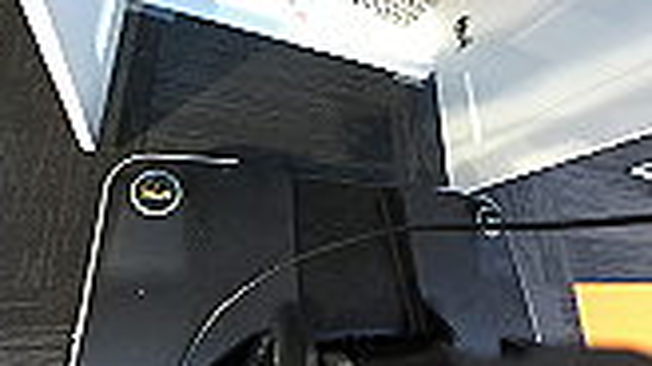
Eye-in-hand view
Please report the distance between the lens and the point at (518, 300). [m] Answer in a sentence.
The distance between the lens and the point at (518, 300) is 0.603m.

what's the real distance the point at (415, 177) to the point at (622, 196)
[m] Answer in a sentence.
The actual distance between the point at (415, 177) and the point at (622, 196) is close to 0.951m.

How much farther from the viewer is the point at (415, 177) than the point at (117, 216), in m? Answer in a sentence.
The offset in depth of the point at (415, 177) relative to the point at (117, 216) is 0.580m.

For this image, is the point at (37, 324) less than 1m away from the camera?
yes

Which of the point at (606, 300) or the point at (288, 236) is the shorter distance from the camera? Answer in a sentence.
Of the point at (606, 300) and the point at (288, 236), the one in front from the camera's view is the point at (288, 236).

